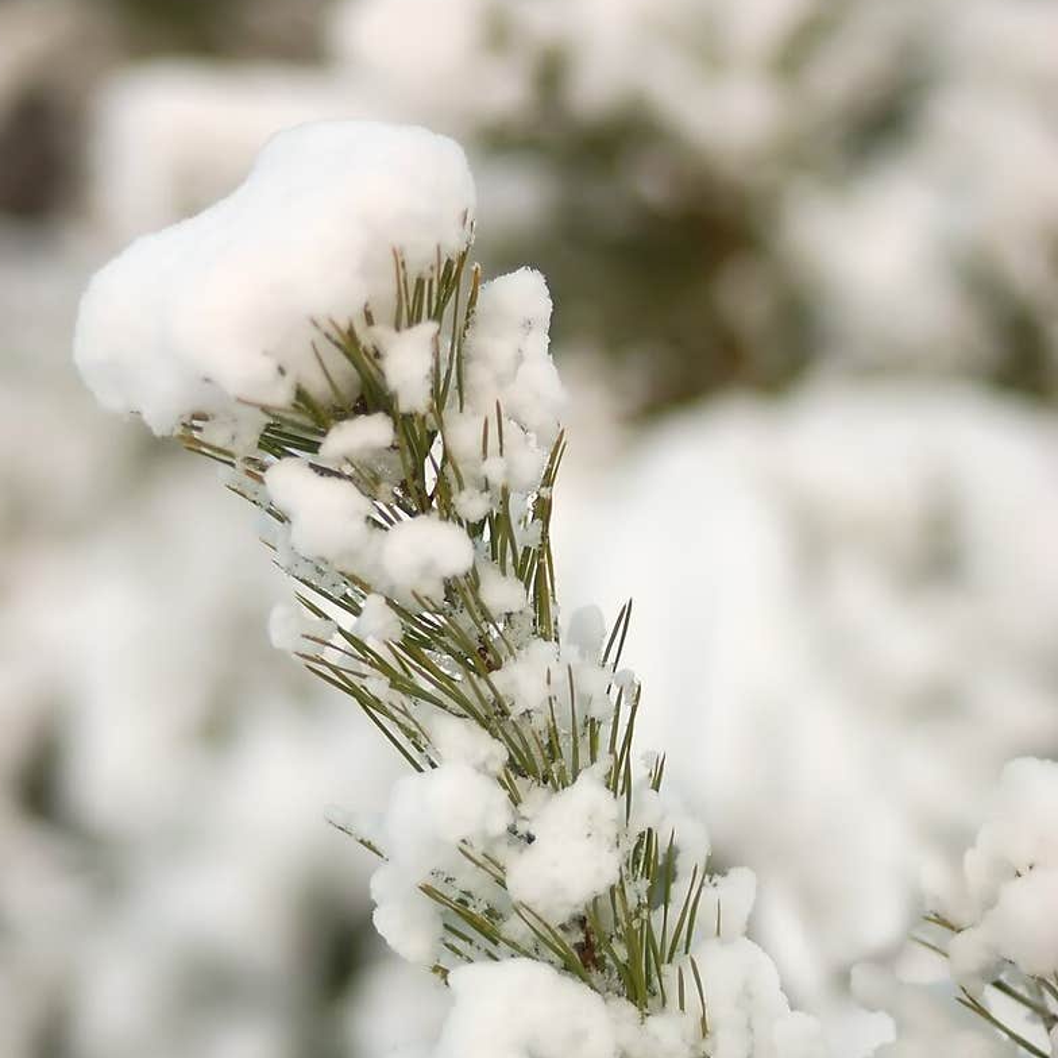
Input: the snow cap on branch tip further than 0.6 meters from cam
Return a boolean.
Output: False
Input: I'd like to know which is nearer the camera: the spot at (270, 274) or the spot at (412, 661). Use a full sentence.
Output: In the comparison between the spot at (270, 274) and the spot at (412, 661), the closer to the camera is the spot at (270, 274).
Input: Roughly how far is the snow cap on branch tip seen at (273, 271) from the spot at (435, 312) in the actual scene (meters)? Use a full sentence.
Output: A string stretched from the snow cap on branch tip seen at (273, 271) to the spot at (435, 312) would measure 0.034 meters.
